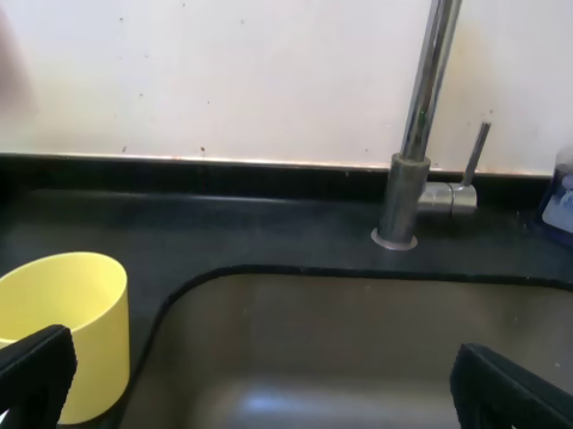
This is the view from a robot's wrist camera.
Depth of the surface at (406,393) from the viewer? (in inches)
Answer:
The camera is 11.7 in from the surface at (406,393).
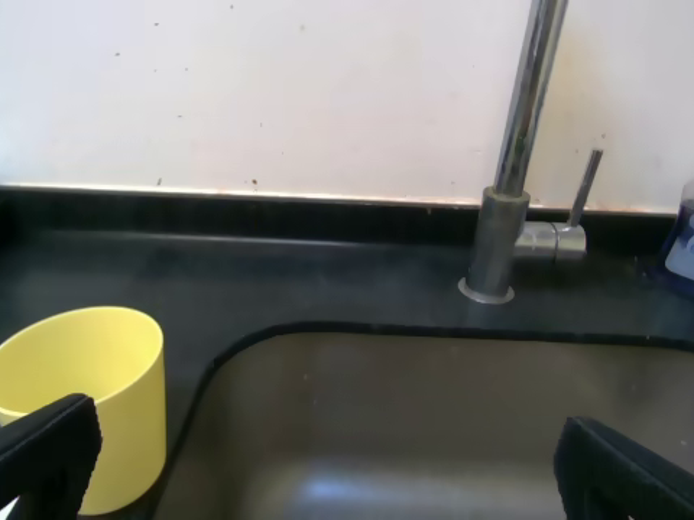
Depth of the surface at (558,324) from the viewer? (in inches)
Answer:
The camera is 15.4 in from the surface at (558,324).
